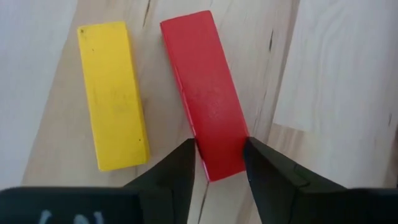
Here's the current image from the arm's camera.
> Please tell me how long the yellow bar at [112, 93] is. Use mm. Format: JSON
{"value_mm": 66}
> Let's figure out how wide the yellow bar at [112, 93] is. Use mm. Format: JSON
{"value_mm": 23}
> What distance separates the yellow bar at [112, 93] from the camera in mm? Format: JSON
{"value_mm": 90}
